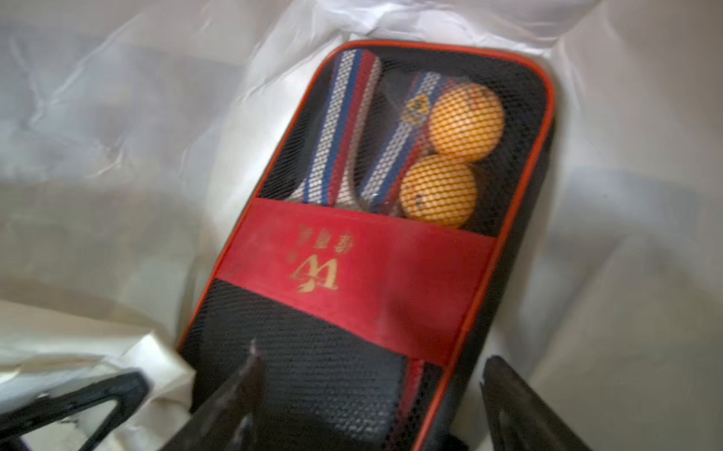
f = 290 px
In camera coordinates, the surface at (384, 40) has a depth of 18.5 centimeters.
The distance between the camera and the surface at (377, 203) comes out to 16.5 centimeters.
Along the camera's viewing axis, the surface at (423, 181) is 14.8 centimeters out.
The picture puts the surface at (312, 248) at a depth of 17.0 centimeters.
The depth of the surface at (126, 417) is 18.0 centimeters.
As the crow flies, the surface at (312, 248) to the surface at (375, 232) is 4.0 centimeters.
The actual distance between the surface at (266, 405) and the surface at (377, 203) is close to 12.0 centimeters.
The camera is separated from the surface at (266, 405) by 16.4 centimeters.
